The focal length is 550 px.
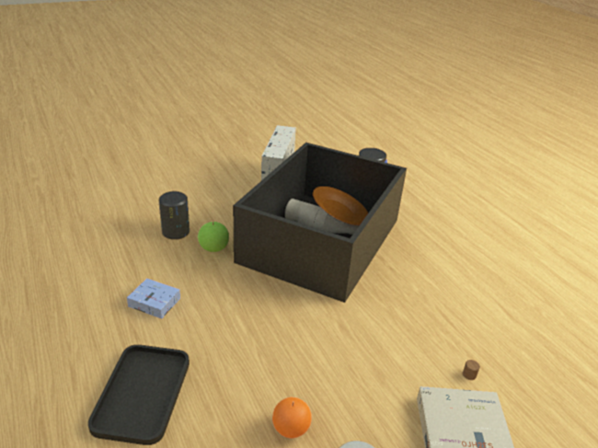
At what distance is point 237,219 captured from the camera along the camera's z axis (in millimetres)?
1299

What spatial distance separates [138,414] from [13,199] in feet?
2.901

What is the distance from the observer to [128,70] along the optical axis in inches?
98.90

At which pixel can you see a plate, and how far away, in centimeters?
(339, 205), 151.5 centimeters

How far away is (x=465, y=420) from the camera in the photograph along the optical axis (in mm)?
986

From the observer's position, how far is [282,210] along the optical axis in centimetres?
154.5

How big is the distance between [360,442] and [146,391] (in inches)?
16.01

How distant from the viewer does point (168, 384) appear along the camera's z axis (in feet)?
3.441

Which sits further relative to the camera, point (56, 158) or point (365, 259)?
point (56, 158)

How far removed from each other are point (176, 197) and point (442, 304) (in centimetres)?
70.8

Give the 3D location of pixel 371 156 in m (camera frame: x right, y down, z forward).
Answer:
(0.208, -0.193, 1.600)

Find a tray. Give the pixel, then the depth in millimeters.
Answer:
(140, 396), 1023 millimeters

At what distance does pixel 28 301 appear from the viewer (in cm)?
122.1

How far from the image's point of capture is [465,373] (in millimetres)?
1108

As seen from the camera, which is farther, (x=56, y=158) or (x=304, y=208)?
(x=56, y=158)

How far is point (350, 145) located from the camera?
1.977 meters

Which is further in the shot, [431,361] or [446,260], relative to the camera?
[446,260]

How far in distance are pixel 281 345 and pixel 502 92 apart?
1872 millimetres

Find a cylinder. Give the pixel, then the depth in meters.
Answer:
[471,370], 1.093 meters

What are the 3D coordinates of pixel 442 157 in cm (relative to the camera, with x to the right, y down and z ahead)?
(49.7, -23.0, 193.7)
